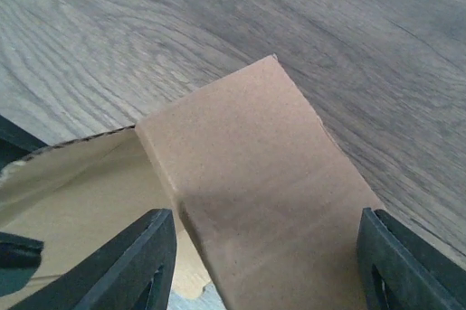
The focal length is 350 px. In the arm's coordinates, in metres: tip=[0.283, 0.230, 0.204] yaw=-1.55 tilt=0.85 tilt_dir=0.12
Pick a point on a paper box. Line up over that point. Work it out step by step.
Paper box: at (267, 197)
Going straight down, the gripper lands at: (267, 231)
Offset right in the image ≈ 0.000 m
Offset up in the image ≈ 0.010 m
Image right, in the arm's axes = (cos(yaw), sin(yaw)) = (cos(-1.55), sin(-1.55)) = (0.021, -1.000)
Image up, in the arm's axes = (-sin(yaw), cos(yaw)) = (1.000, 0.021)
Move = offset right × image right + offset up × image up = 0.000 × (0.021, -1.000) + 0.010 × (1.000, 0.021) = (0.010, 0.000) m
Goal = tip + move = (0.283, 0.230) + (0.010, 0.000) = (0.293, 0.230) m
Distance to move = √(0.010² + 0.000²) = 0.010 m
Already lined up (within 0.02 m)? 0.010 < 0.02, so yes
